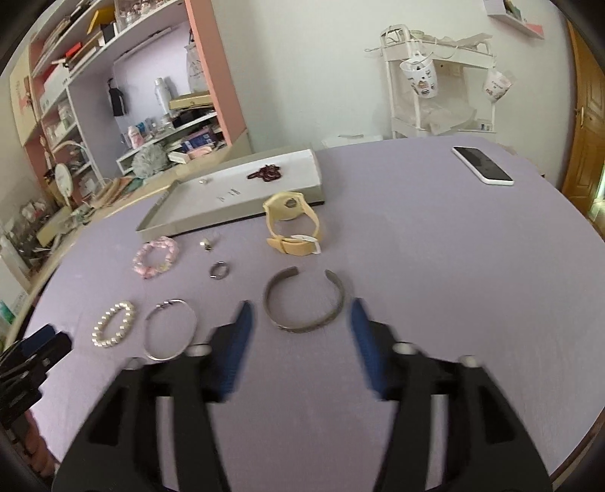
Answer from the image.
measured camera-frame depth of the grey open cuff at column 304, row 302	19.1 cm
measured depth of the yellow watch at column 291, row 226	27.2 cm
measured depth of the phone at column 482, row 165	29.6 cm
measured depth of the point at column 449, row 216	23.2 cm
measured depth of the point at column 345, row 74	71.0 cm
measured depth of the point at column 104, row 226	44.8 cm
